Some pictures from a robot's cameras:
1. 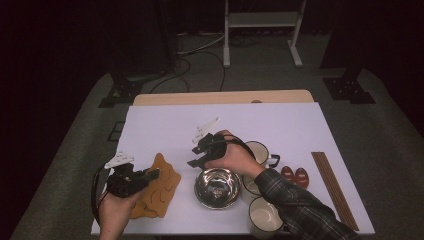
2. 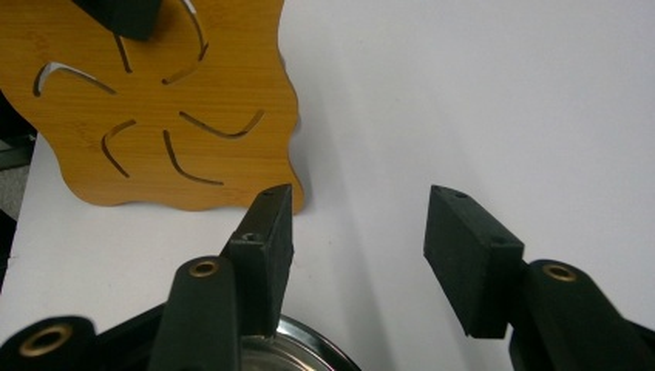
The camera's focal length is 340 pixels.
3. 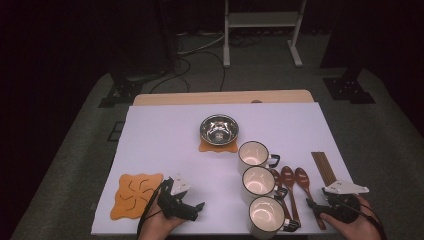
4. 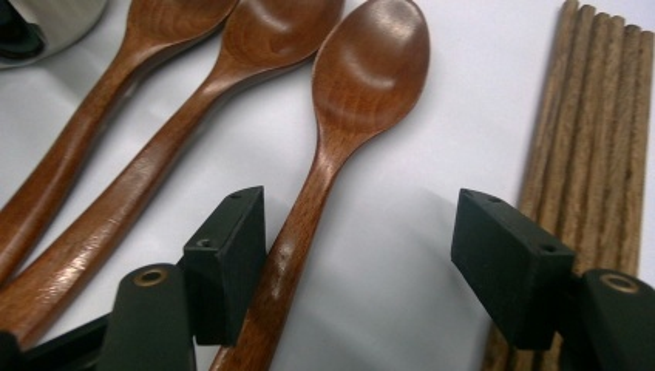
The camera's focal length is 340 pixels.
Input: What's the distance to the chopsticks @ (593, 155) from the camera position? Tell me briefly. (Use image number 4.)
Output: The chopsticks @ (593, 155) lies at roughly 12.7 cm from the camera.
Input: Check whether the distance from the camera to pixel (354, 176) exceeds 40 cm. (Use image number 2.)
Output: no
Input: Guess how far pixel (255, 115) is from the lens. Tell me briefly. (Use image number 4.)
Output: In camera coordinates, pixel (255, 115) has a depth of 13.0 cm.
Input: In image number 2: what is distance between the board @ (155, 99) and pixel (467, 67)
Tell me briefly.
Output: The distance from the board @ (155, 99) to pixel (467, 67) is 21.5 cm.
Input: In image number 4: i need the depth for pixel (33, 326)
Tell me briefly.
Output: The camera is separated from pixel (33, 326) by 9.2 cm.
